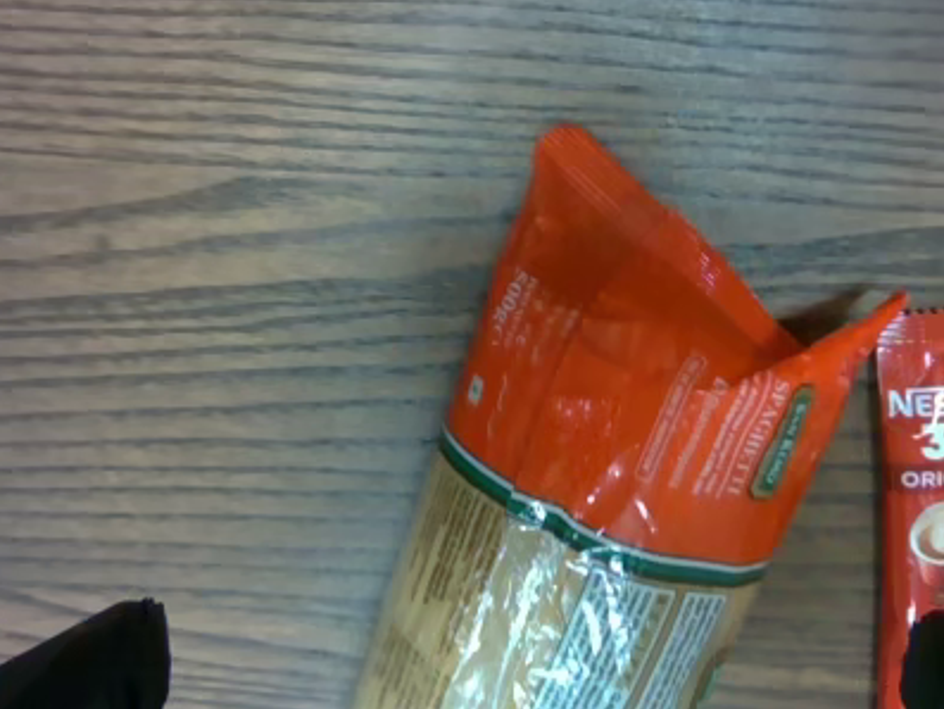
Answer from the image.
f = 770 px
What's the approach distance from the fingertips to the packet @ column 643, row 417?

About 5.9 centimeters

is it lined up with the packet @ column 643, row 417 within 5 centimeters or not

Yes

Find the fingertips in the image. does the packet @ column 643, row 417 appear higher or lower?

Higher

